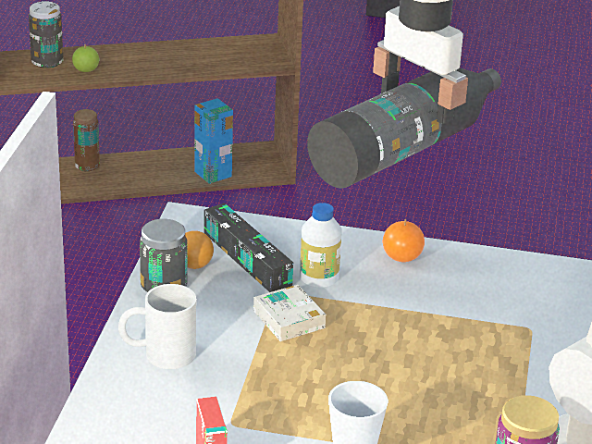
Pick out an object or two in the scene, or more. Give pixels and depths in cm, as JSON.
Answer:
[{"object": "bottle", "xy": [391, 127], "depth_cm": 197.0}, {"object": "box", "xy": [289, 313], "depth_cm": 222.3}]

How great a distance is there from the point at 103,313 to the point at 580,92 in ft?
5.40

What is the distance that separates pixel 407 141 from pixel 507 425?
1.240 feet

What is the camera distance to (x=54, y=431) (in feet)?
6.66

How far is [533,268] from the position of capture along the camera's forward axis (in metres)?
2.39

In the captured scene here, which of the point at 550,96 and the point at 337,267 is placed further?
the point at 550,96

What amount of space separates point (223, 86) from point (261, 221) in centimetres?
194.4

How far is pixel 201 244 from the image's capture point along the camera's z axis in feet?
7.61

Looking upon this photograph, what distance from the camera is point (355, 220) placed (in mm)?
3817

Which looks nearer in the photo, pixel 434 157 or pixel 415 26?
pixel 415 26

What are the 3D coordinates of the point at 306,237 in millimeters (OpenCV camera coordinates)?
(15, 22, 2290)

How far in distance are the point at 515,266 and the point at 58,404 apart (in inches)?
33.17

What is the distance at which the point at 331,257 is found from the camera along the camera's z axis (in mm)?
2301

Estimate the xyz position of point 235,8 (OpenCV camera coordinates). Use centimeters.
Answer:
(-18.4, -64.6, 479.7)

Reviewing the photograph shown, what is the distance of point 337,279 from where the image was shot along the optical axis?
2.34m

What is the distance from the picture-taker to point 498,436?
6.193ft

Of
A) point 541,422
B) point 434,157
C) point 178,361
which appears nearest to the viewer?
point 541,422

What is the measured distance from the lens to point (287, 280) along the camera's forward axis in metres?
2.31
